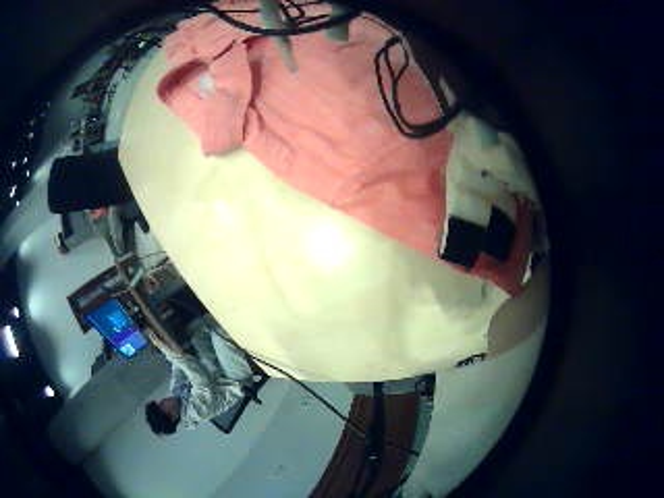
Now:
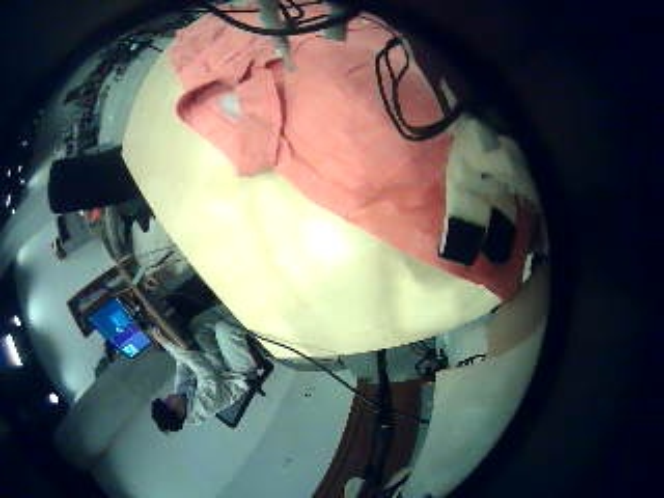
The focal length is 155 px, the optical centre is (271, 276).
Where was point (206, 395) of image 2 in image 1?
[200, 401]
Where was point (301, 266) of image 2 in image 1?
[294, 293]
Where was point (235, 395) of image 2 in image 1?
[230, 401]
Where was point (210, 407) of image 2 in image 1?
[204, 413]
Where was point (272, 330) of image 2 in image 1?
[264, 351]
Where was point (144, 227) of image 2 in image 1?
[144, 228]
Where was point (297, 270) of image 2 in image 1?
[289, 297]
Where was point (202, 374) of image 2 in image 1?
[196, 380]
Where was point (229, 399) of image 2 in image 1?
[223, 405]
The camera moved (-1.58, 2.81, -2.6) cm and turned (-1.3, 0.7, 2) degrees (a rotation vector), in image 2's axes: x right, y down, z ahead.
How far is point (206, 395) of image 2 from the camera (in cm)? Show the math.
Same point in image 1: (200, 401)
Lens distortion: too large to triangulate
Estimated depth ≈ 78.7 cm
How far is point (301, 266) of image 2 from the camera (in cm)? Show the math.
Same point in image 1: (294, 293)
Lens distortion: small
Without the rotation = (294, 293) rotated by (1.3, -0.7, -2) degrees = (293, 289)
Parallax in y = 289 − 266 = 23 px
Pixels from centre = 289 − 276 = 13 px
Depth = (focal length × move down − pixels from centre × move ahead) ÷ parallax = (155 × 2.81 − 13 × (-2.6)) ÷ 23 = (435.55 − (-33.8)) ÷ 23 = 469.35 ÷ 23 = 20.4 cm
